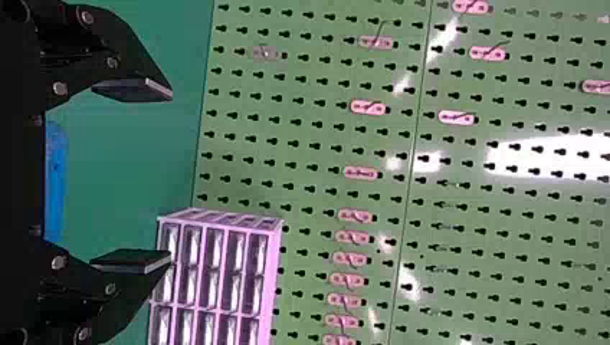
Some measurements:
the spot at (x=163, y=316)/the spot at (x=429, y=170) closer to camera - The spot at (x=163, y=316).
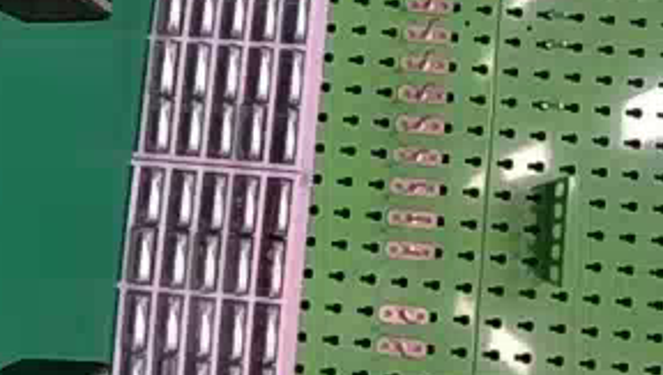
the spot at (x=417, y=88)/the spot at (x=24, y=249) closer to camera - The spot at (x=24, y=249).
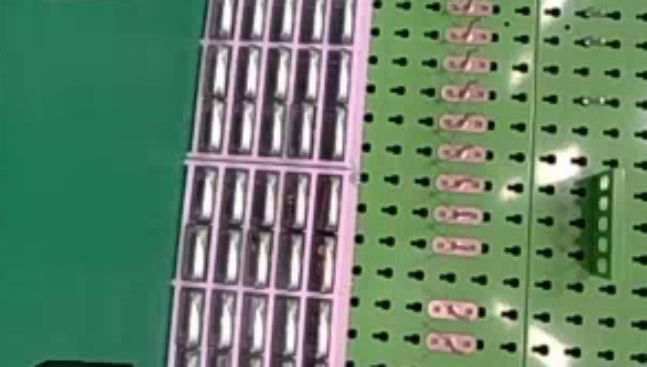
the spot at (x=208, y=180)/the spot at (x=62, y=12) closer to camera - The spot at (x=62, y=12).
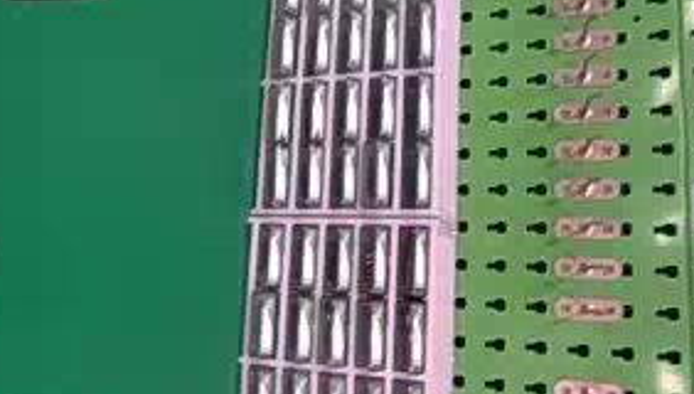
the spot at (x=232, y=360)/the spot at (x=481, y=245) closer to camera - The spot at (x=232, y=360).
